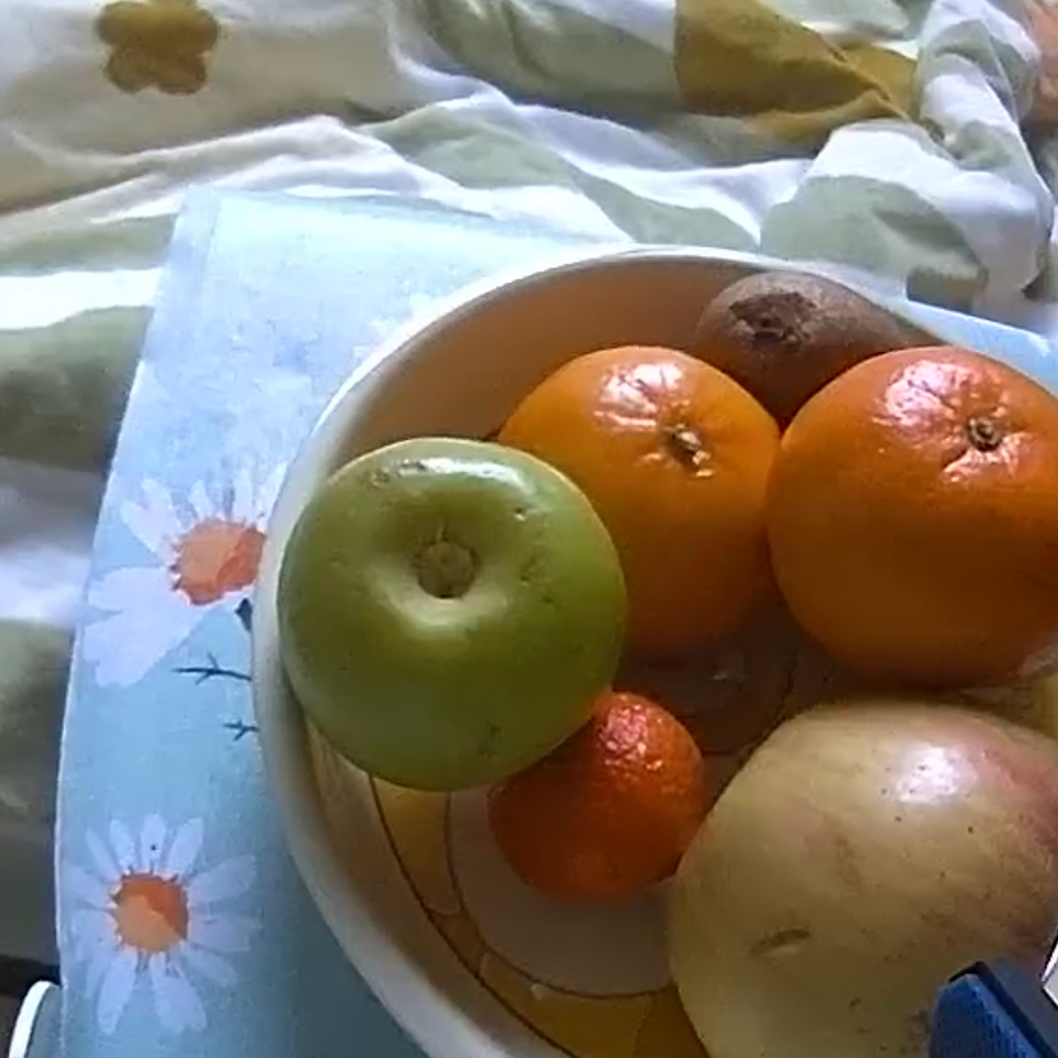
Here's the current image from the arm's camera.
(1) Hey, which is nearer the camera, the kiwi or the small green apple?
Solution: The small green apple.
(2) Can the hand, opened 1.2 inches, get around the small green apple? Return a boolean.
Solution: False
(3) What's the distance to the white oval fruit bowl from the camera position? (in inches)
Solution: About 7.5 inches.
